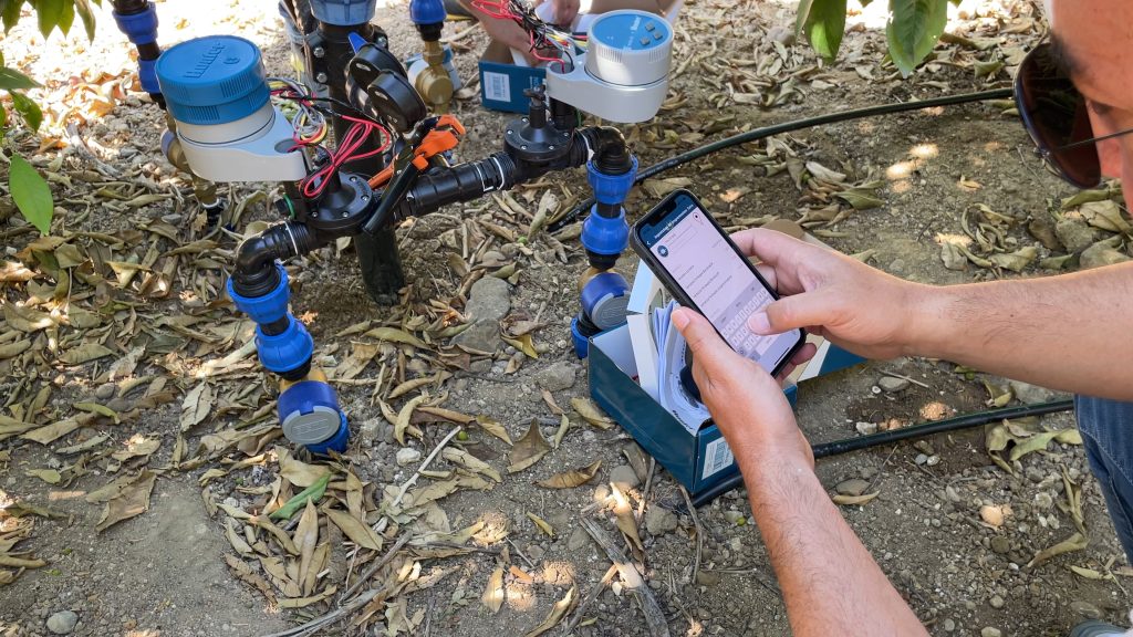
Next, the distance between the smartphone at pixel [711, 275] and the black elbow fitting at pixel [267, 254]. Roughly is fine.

37cm

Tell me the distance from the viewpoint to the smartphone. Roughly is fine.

95cm

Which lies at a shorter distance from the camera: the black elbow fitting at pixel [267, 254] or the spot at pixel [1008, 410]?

The black elbow fitting at pixel [267, 254]

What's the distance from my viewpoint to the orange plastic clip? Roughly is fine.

98cm

